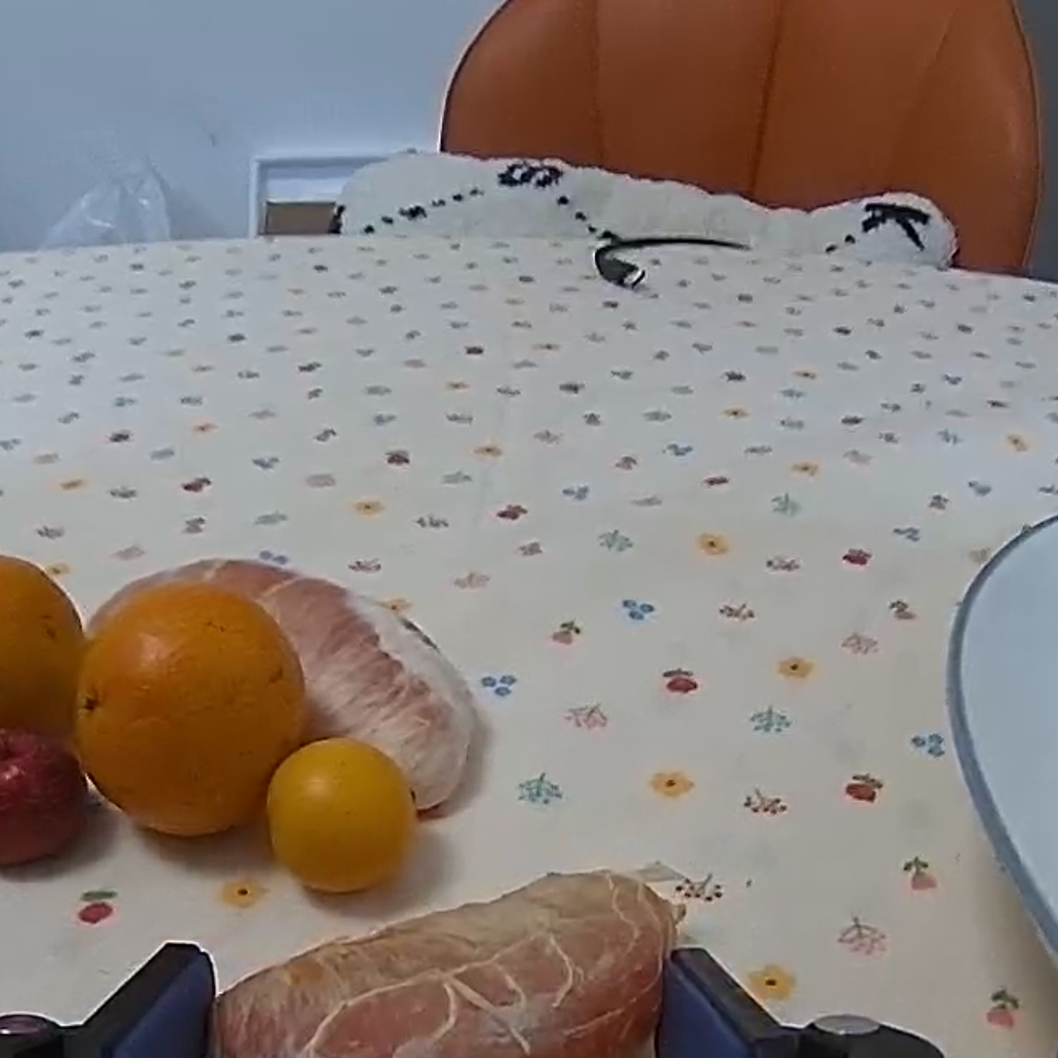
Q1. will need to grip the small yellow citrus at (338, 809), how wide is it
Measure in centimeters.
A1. 2.4 centimetres.

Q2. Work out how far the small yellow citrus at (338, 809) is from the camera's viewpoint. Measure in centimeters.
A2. 19.0 centimetres.

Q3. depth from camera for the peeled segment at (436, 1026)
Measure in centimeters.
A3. 12.5 centimetres.

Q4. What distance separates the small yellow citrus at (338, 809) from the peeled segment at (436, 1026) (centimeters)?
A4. 7.0 centimetres.

